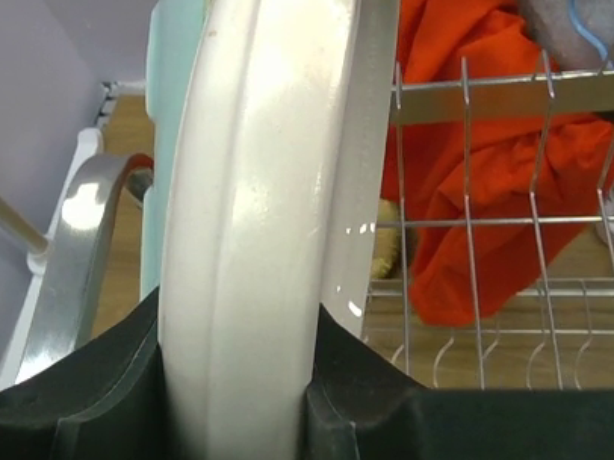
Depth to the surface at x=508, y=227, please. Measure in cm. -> It's roughly 38.4 cm from the lens.
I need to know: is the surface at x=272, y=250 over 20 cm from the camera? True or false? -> False
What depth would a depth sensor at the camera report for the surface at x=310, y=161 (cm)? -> Its depth is about 7.7 cm.
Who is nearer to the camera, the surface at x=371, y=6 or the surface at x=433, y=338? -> Looks like the surface at x=371, y=6.
